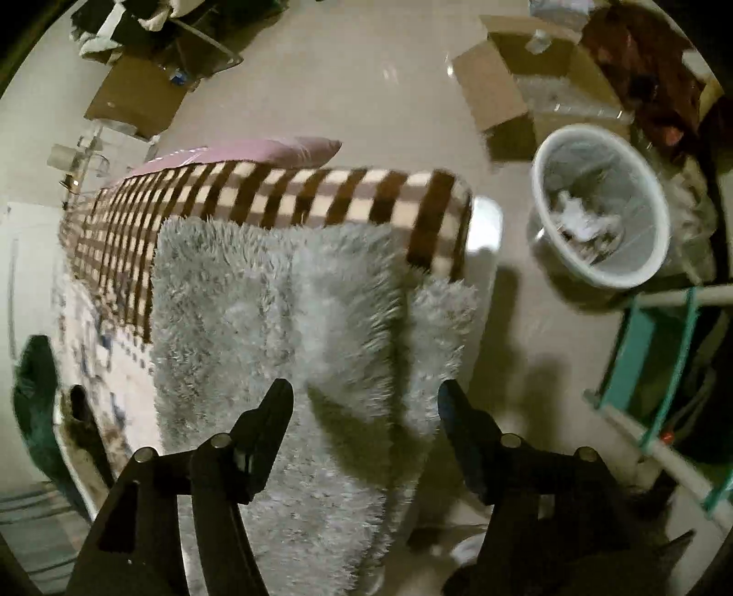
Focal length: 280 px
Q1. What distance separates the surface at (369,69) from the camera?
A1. ~553 mm.

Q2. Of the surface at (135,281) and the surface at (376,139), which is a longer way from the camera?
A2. The surface at (376,139).

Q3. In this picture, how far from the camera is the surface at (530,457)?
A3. ~62 mm.

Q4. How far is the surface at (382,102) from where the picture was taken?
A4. ~540 mm.

